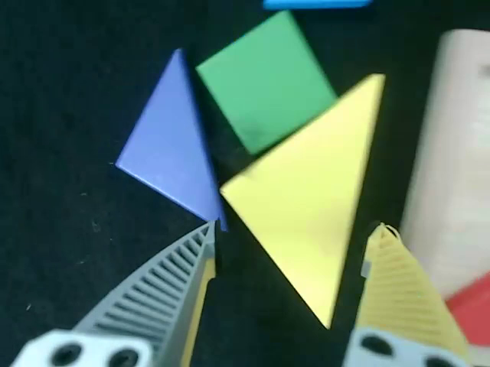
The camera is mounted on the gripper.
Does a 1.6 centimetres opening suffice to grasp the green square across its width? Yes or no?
no
